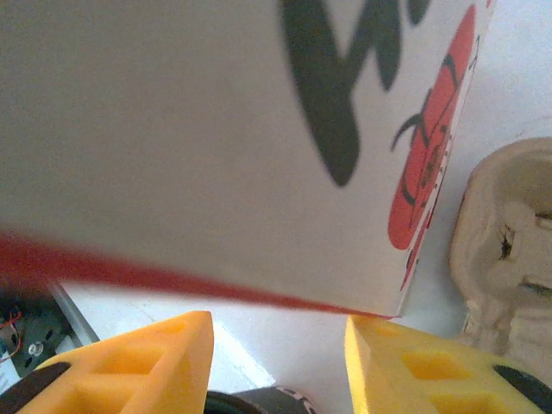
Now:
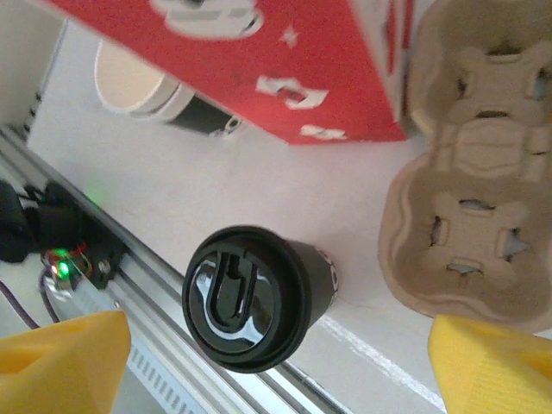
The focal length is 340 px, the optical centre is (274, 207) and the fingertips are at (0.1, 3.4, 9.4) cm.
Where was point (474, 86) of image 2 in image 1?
[521, 250]
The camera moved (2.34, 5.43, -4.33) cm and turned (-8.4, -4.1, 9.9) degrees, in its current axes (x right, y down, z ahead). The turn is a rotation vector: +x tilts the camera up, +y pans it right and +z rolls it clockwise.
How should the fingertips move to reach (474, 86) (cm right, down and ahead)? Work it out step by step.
Match in image 1: (521, 250)
Lens distortion: small
Corrected for the turn = (521, 250) rotated by (8.4, 4.1, -9.9) degrees = (560, 153)
Parallax in x = 560 − 474 = 86 px
Pixels from centre = 560 − 274 = 286 px
Depth = (focal length × move right − pixels from centre × move ahead) ÷ parallax = (340 × 2.34 − 286 × (-4.33)) ÷ 86 = (795.6 − (-1238.38)) ÷ 86 = 2033.98 ÷ 86 = 23.7 cm
Right of the camera ≈ 14.2 cm
Down from the camera ≈ -8.5 cm
Offset = (right, down, depth) − fingertips = (14.2, -8.5, 23.7) − (0.1, 3.4, 9.4) = (14.1, -11.9, 14.3) cm
Is that point where the fingertips would close? no
